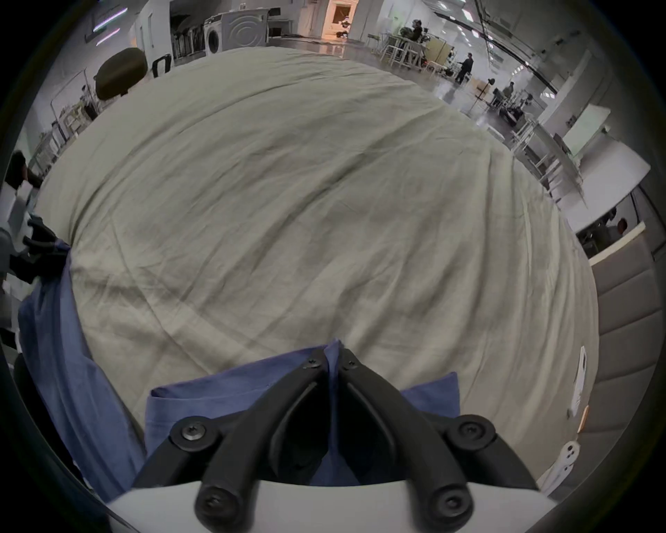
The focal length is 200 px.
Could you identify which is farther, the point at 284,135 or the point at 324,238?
the point at 284,135

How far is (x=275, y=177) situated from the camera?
15.5 centimetres

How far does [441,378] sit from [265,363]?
4.84 inches

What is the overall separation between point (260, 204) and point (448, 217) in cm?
17.6

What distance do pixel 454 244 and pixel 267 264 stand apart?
163 mm

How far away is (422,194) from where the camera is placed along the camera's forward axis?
0.586ft

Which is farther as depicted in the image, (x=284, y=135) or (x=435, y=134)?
(x=435, y=134)

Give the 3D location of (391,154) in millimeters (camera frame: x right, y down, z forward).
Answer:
(67, -127, 195)

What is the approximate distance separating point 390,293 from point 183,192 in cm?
19.5

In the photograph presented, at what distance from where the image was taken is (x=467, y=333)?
5.21 inches

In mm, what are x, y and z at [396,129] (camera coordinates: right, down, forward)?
(89, -194, 225)

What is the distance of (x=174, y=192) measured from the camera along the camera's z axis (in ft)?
0.442

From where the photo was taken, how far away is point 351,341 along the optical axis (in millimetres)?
119

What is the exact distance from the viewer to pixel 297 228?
0.141 metres

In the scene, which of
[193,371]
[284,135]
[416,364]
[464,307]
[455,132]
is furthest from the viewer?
[455,132]

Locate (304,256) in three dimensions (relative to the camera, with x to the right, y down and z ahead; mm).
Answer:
(-20, -7, 135)

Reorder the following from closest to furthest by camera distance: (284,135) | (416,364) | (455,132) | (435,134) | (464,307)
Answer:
(416,364), (464,307), (284,135), (435,134), (455,132)

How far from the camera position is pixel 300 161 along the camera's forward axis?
167 millimetres

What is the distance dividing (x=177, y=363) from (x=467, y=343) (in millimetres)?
215

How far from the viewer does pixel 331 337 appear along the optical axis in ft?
0.388

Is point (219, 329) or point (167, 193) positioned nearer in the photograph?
point (219, 329)

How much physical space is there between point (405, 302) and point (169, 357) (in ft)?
0.558

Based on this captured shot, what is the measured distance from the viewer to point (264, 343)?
4.22 inches
